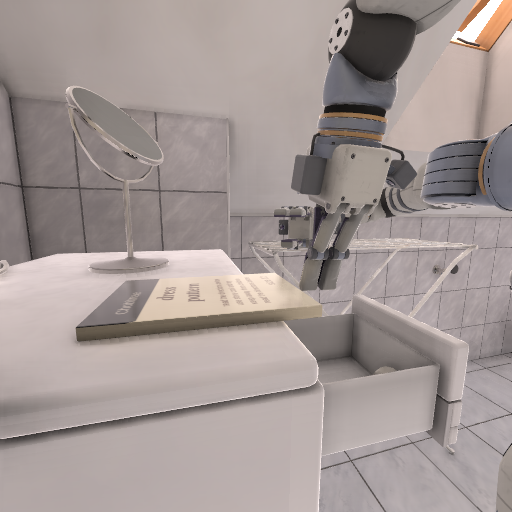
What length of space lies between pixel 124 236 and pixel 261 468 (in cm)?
70.9

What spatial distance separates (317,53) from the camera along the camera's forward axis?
2.129 ft

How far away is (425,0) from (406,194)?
0.434 meters

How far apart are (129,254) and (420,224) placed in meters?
1.475

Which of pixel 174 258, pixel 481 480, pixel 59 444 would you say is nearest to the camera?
pixel 59 444

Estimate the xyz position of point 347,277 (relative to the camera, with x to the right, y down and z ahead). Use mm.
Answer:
(479, 113, 1302)

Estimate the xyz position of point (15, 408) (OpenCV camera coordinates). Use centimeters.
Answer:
(-12.0, 7.6, 12.4)

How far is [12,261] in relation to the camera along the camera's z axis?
599mm

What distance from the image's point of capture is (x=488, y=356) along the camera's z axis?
169.4 centimetres

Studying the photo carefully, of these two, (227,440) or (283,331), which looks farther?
(283,331)

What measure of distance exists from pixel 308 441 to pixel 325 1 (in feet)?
2.688

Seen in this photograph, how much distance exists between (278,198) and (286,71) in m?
0.473

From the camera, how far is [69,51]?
1.843 ft

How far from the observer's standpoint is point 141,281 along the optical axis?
311mm

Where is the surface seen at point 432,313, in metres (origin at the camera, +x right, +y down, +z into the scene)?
(1.064, 0.347, 1.499)

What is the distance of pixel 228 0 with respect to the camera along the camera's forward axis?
53.8 cm

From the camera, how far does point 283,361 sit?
0.161 meters

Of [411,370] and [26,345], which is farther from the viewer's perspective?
[411,370]

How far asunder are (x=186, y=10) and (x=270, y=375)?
73.6cm

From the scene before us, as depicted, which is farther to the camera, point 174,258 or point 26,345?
point 174,258

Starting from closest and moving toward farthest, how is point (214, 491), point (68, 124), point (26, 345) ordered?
point (214, 491) < point (26, 345) < point (68, 124)

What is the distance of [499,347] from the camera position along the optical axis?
171.1 cm

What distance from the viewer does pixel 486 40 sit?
1.006 metres
